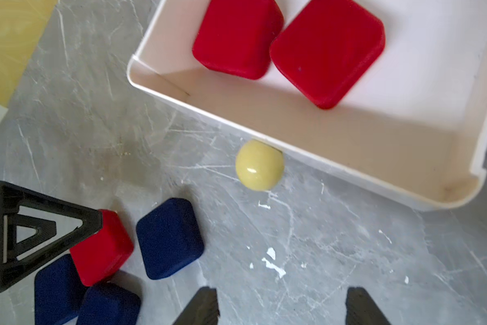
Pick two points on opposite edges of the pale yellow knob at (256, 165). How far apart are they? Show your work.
Physical span ≈ 2.8 cm
Opposite edges: (236, 156), (281, 177)
Span in the image = √((281 − 236)² + (177 − 156)²) = 50 px
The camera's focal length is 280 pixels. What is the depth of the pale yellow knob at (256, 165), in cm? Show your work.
Depth = focal length × physical span ÷ span in the image = 280 × 2.8 ÷ 50 = 15.7 cm
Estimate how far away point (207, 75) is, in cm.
22.6
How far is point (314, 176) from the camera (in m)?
0.25
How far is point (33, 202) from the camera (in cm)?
19.8
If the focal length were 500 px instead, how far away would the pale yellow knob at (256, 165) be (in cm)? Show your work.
Depth = focal length × physical span ÷ span in the image = 500 × 2.8 ÷ 50 = 28.0 cm
